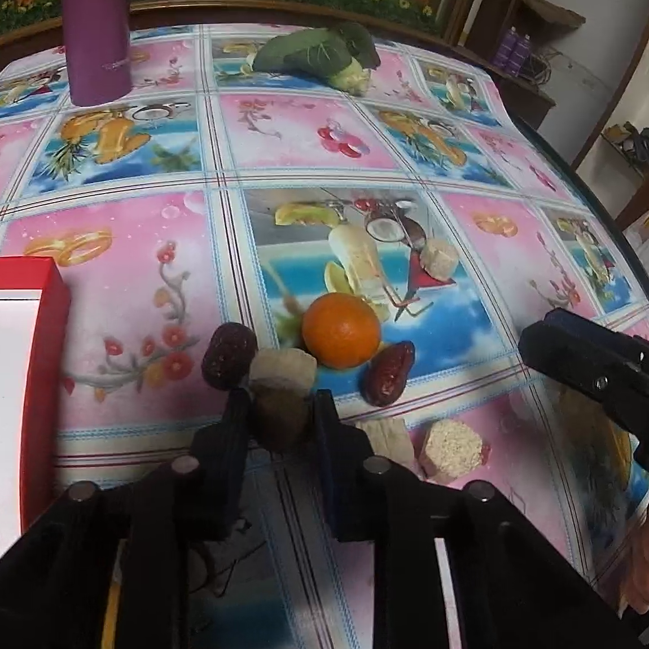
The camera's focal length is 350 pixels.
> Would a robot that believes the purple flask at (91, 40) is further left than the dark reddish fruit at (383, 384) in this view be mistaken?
no
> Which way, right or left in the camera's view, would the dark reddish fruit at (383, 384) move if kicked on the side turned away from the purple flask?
left
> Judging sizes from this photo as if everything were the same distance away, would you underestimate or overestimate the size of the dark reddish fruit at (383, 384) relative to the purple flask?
overestimate
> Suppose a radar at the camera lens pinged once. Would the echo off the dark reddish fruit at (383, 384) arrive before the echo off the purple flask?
yes
